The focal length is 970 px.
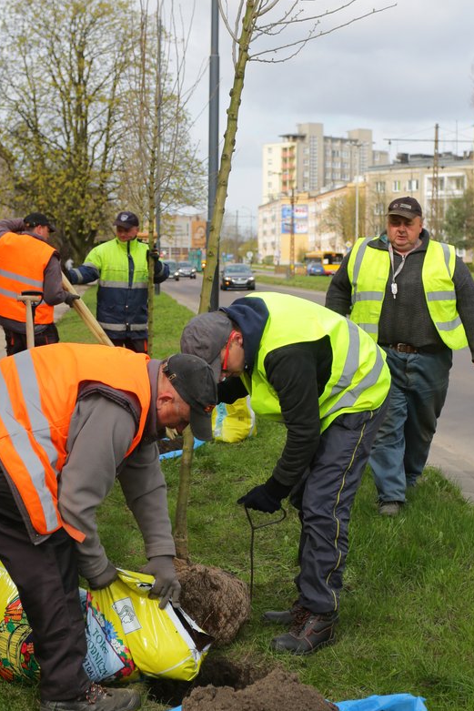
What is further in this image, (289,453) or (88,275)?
(88,275)

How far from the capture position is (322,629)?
414 centimetres

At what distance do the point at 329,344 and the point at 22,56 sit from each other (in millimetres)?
28501

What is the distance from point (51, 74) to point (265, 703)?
2902cm

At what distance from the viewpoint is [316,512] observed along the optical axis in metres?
4.17

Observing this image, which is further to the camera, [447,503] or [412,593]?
[447,503]

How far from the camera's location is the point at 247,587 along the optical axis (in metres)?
4.70

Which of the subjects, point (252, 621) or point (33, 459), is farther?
point (252, 621)

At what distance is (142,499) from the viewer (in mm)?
3691

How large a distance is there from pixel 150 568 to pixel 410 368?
2.69 metres

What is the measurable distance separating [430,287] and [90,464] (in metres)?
3.15

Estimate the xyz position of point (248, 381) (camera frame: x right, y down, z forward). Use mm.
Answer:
(47, 104, 3860)

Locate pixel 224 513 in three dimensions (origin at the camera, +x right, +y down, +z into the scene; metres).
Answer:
(-0.08, 0.99, 6.10)

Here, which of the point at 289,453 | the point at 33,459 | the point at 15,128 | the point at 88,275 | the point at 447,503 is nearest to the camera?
the point at 33,459

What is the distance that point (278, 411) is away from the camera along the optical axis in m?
3.90

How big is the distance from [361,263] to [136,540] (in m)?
2.16

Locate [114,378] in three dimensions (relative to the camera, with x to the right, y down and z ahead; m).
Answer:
(-0.41, 0.08, 3.27)

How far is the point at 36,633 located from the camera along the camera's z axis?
11.5ft

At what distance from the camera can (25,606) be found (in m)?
3.47

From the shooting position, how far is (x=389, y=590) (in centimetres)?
463

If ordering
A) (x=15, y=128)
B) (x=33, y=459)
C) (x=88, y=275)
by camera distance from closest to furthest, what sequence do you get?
1. (x=33, y=459)
2. (x=88, y=275)
3. (x=15, y=128)

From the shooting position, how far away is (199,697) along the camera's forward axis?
324 centimetres

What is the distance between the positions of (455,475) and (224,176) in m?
3.58
